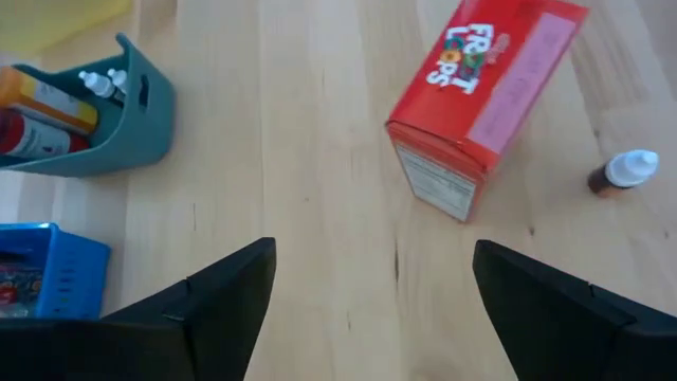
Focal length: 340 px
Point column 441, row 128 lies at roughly 12.1 cm from the camera.
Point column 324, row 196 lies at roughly 26.0 cm from the camera.
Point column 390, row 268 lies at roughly 23.5 cm from the camera.
